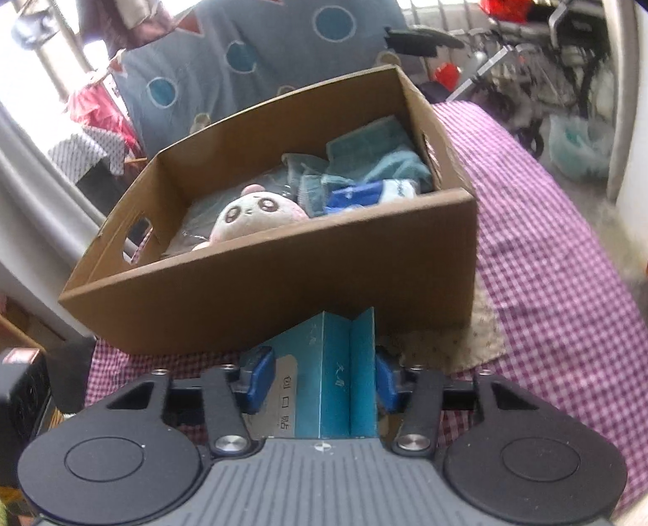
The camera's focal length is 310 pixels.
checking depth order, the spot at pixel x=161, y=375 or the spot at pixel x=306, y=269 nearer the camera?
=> The spot at pixel x=161, y=375 is closer.
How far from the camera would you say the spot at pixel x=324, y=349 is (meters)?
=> Estimated at 0.148 m.
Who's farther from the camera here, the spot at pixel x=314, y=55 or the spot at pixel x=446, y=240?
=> The spot at pixel x=314, y=55, by depth.
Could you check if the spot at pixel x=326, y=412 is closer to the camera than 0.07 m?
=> No
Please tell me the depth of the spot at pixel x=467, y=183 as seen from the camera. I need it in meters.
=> 0.139 m from the camera.
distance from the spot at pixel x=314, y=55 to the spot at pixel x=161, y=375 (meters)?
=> They're about 1.631 m apart.
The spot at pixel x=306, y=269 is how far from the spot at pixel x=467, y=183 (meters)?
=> Straight line: 0.095 m.
